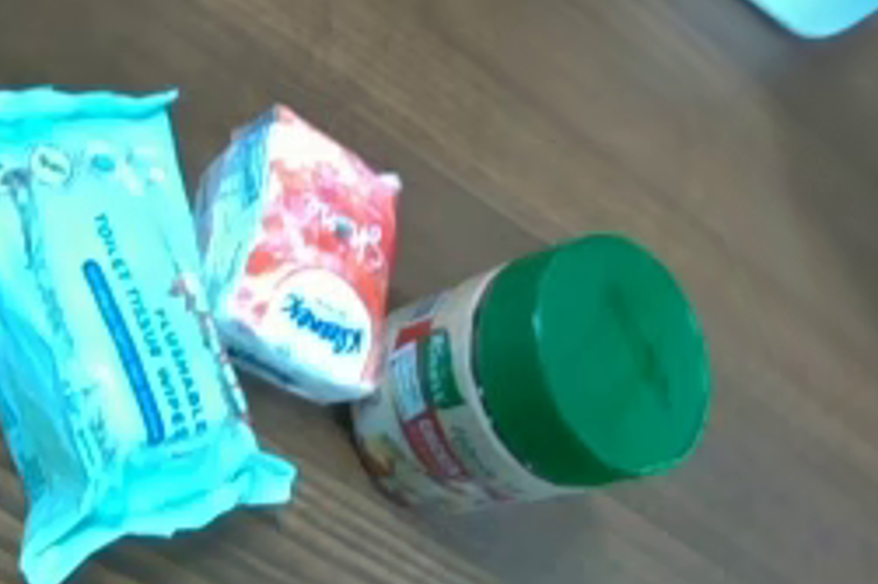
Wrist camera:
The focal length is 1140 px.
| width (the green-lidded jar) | 2.4 in |
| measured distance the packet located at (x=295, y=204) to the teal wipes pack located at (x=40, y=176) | 2.9 in |
